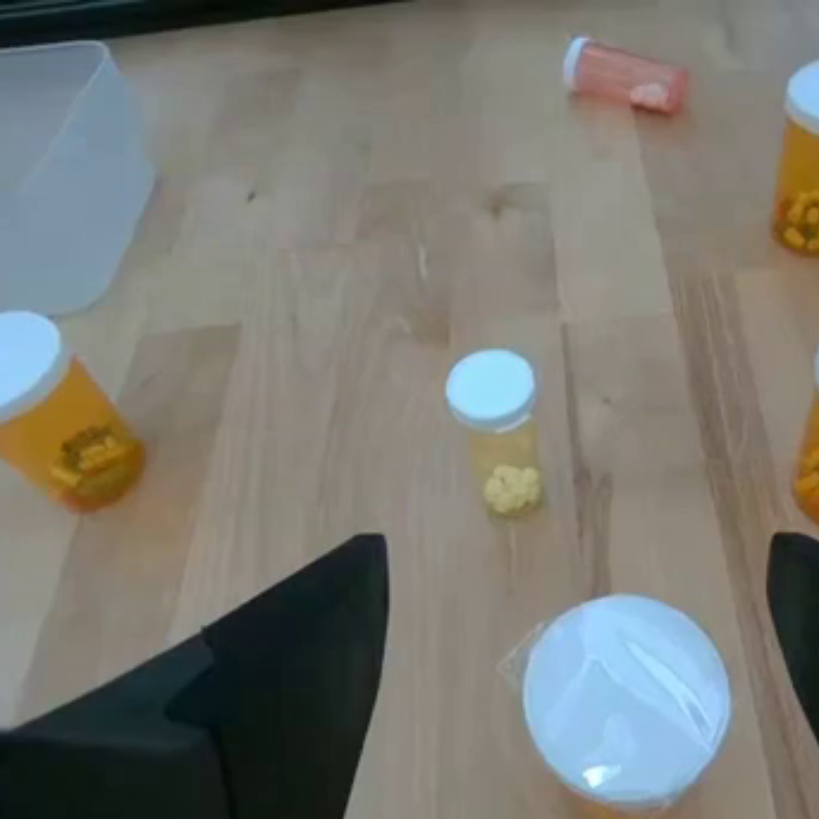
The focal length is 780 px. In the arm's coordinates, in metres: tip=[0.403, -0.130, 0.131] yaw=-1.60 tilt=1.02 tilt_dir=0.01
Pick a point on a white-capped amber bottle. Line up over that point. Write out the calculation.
White-capped amber bottle: pixel (626, 712)
Where the gripper would land: (586, 729)
Offset right in the picture ≈ 0.009 m
Offset up in the picture ≈ 0.003 m
Picture right, in the arm's axes = (cos(yaw), sin(yaw)) = (cos(-1.60), sin(-1.60)) = (-0.029, -1.000)
Picture up, in the arm's axes = (-sin(yaw), cos(yaw)) = (1.000, -0.029)
Move = offset right × picture right + offset up × picture up = 0.009 × (-0.029, -1.000) + 0.003 × (1.000, -0.029) = (0.003, -0.009) m
Target = tip + move = (0.403, -0.130) + (0.003, -0.009) = (0.406, -0.139) m
Length of the move = √(0.003² + (-0.009)²) = 0.009 m
Lined up already (within 0.02 m)? 0.009 < 0.02, so yes
